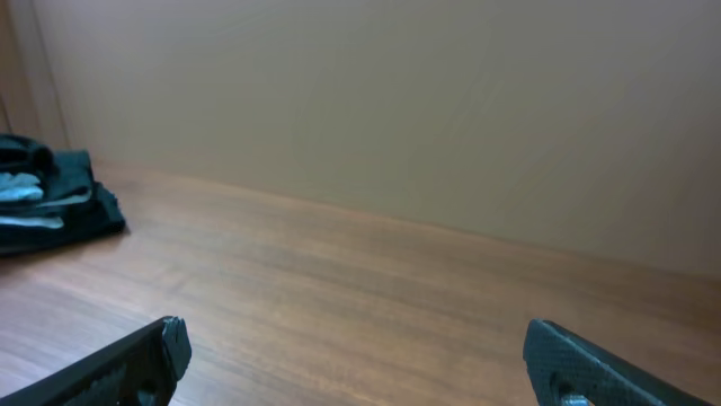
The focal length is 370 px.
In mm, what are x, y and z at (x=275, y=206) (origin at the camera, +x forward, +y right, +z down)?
(690, -154, 10)

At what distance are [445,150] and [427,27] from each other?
0.19m

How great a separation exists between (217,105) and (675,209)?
2.549 ft

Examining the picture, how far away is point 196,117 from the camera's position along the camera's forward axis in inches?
29.36

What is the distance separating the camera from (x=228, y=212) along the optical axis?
65.5 centimetres

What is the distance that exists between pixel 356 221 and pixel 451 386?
345 mm

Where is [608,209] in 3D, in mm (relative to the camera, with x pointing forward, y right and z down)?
(541, 376, 11)

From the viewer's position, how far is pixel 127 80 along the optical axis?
77.2 centimetres

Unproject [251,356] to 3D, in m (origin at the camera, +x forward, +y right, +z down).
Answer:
(0.361, -0.104, 0.154)

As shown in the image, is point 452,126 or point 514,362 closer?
point 514,362

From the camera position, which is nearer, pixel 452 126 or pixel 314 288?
pixel 314 288

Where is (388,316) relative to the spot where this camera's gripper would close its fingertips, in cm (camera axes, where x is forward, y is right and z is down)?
(33.1, 3.6, 9.9)

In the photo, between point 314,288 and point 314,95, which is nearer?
point 314,288

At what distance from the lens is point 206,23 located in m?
0.66

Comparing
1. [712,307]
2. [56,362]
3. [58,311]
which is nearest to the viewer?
[56,362]

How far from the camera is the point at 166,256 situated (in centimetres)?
51.6

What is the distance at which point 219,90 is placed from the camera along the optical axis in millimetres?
701

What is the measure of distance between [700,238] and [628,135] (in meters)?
0.18

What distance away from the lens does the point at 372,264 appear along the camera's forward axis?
20.69 inches

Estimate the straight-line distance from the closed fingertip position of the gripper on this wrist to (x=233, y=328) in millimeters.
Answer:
345

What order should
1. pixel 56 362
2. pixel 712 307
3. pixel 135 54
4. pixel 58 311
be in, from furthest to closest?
pixel 135 54 → pixel 712 307 → pixel 58 311 → pixel 56 362

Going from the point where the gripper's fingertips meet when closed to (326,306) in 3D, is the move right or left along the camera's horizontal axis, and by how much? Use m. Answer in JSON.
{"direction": "left", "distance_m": 0.037}

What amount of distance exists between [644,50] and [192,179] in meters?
0.81

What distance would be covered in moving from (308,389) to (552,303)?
323mm

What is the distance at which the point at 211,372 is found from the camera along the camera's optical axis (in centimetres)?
34.2

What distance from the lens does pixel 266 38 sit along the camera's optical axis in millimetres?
630

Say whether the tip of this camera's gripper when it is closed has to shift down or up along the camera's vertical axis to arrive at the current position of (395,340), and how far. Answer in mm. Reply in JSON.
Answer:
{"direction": "down", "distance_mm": 114}
